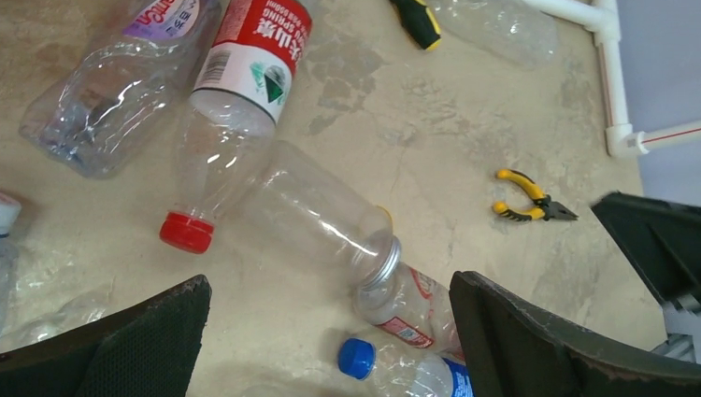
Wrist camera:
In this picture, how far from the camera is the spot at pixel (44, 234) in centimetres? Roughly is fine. Approximately 26 centimetres
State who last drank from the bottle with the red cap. I can't tell from the photo who last drank from it.
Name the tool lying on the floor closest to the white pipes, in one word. Pliers
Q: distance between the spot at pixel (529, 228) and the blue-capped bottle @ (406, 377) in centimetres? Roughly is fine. Approximately 26 centimetres
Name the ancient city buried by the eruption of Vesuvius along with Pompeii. Herculaneum
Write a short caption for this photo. Plastic bottles and tools scattered on a floor
